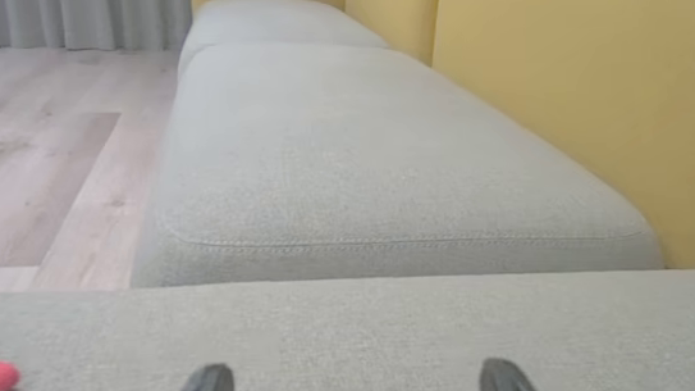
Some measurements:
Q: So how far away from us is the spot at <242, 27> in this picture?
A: 1.91m
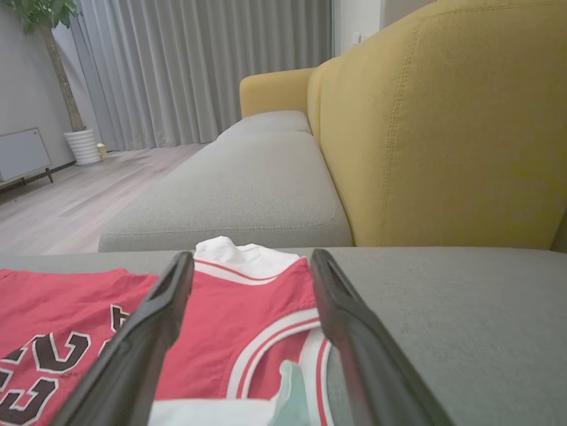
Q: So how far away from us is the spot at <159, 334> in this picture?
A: 0.07m
